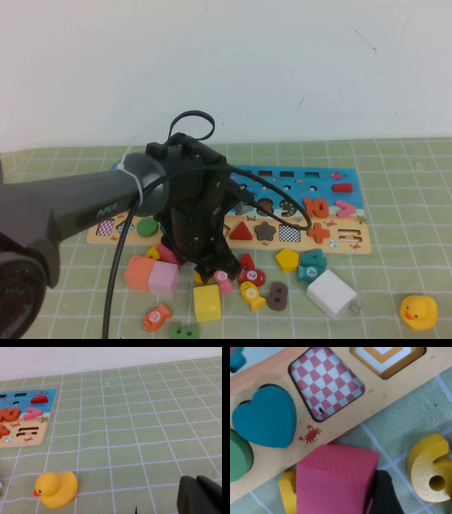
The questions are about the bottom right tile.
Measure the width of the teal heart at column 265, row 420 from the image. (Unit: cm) 3.6
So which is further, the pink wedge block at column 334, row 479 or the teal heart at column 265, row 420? teal heart
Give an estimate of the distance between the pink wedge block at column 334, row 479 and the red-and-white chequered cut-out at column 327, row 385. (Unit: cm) 5.2
